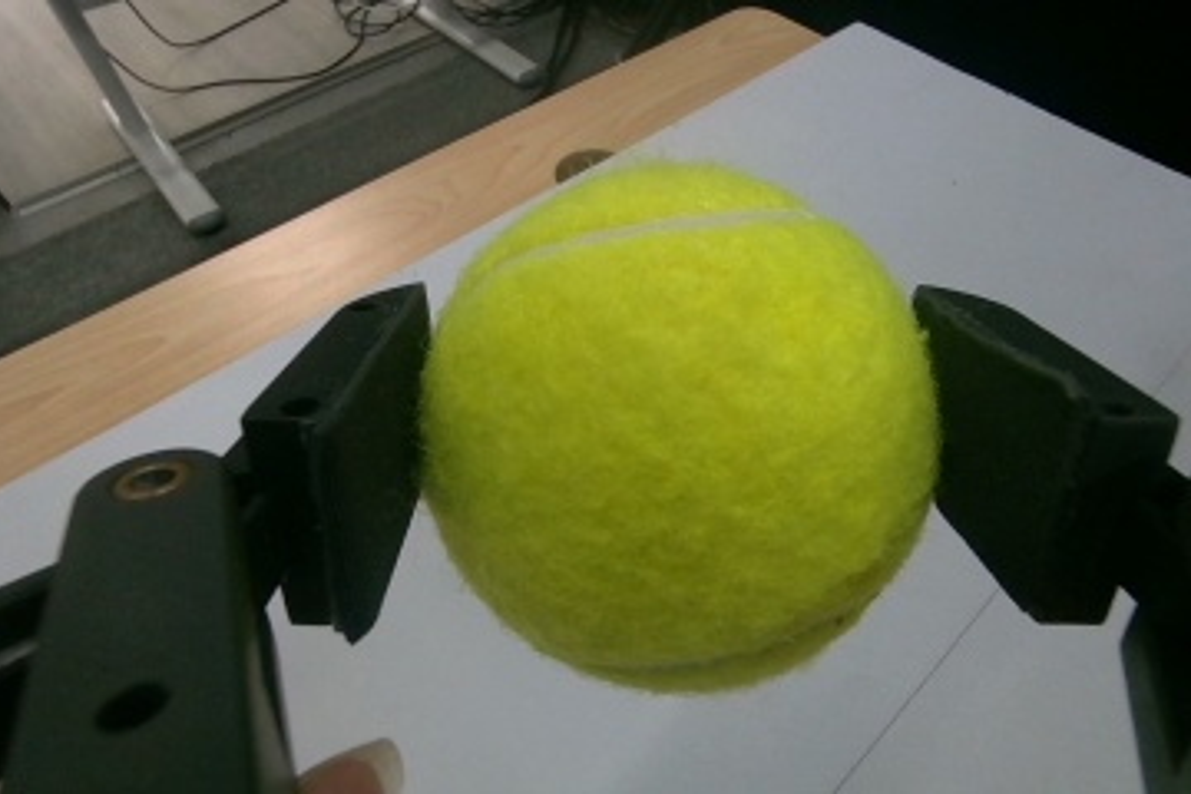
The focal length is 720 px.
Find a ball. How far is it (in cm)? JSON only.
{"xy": [676, 418], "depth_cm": 6.0}
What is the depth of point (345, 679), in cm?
24.9
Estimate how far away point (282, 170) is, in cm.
148.5
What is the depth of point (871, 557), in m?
0.068
